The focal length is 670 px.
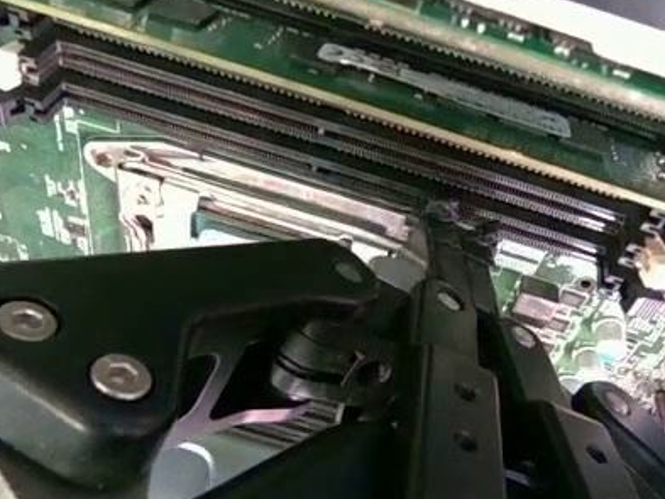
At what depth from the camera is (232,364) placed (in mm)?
98

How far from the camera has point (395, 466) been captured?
7.7cm

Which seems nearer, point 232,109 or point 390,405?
point 390,405

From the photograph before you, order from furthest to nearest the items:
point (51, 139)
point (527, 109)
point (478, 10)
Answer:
1. point (51, 139)
2. point (527, 109)
3. point (478, 10)

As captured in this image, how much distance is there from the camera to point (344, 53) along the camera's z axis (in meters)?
0.125

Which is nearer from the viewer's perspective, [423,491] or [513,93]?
[423,491]

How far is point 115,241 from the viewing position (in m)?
0.197

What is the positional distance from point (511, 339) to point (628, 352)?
3.13 inches

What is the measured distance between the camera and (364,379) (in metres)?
0.107

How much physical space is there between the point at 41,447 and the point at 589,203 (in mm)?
118

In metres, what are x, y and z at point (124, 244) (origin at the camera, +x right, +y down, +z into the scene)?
(-0.058, -0.001, 0.195)

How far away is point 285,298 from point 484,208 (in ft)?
0.233

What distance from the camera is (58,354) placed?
7.2 cm

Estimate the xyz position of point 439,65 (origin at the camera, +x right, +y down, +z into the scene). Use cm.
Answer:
(2.1, -3.7, 13.6)

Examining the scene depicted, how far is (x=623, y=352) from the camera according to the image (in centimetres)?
16.8

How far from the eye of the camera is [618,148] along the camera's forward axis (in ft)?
0.402

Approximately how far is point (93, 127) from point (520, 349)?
4.63 inches

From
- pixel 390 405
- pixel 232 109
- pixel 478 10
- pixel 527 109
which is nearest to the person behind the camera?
pixel 478 10

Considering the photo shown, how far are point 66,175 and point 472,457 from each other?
0.476 ft

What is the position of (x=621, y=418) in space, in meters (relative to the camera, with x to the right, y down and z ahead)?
(0.049, 0.028, 0.107)

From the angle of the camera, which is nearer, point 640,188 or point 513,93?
point 640,188

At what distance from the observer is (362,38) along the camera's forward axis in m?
0.134

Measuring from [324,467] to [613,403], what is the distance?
6.2cm
